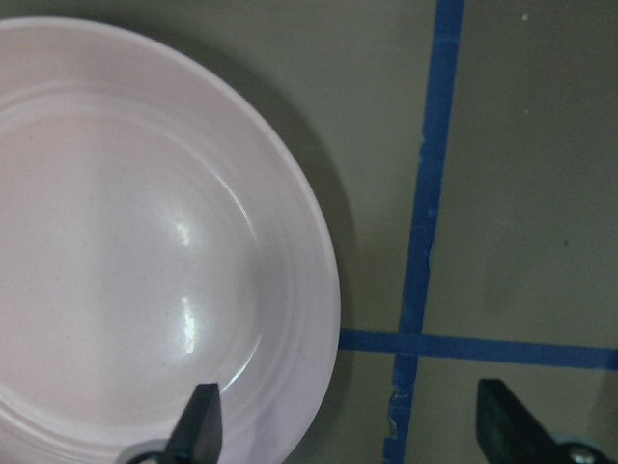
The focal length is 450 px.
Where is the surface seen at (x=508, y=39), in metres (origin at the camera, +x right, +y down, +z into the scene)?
(0.072, -0.071, 0.163)

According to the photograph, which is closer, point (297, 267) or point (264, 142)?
point (264, 142)

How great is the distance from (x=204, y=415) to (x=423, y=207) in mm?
110

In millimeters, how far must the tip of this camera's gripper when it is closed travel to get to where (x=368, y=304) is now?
41

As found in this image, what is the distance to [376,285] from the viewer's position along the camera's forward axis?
0.187 metres

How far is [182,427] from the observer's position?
11.9 centimetres

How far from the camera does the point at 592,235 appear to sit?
17.7 centimetres

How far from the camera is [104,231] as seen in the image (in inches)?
7.29

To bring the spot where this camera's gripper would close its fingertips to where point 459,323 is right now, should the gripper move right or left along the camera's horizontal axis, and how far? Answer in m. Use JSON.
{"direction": "right", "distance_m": 0.050}

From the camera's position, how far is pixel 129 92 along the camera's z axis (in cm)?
16.8

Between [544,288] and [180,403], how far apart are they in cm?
16.5

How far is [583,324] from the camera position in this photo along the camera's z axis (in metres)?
0.186

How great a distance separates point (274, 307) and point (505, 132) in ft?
0.378

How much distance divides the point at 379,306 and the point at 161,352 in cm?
9.7

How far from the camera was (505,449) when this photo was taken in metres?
0.125

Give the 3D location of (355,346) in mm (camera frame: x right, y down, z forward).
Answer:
(19, 49, 193)

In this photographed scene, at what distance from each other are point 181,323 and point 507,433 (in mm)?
131

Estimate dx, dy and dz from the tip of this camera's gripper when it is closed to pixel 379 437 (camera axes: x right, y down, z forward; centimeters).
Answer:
(1.9, 3.5, 4.3)

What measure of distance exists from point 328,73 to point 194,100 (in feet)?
0.167

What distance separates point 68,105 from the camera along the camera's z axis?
171 millimetres

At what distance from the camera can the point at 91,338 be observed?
0.645ft

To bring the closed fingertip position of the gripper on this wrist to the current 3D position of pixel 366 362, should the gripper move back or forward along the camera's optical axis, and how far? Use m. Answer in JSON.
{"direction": "forward", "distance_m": 0.035}

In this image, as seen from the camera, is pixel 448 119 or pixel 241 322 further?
pixel 241 322

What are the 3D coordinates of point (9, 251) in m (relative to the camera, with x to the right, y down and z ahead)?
(-0.127, 0.008, 0.188)

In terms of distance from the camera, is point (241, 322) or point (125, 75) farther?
point (241, 322)
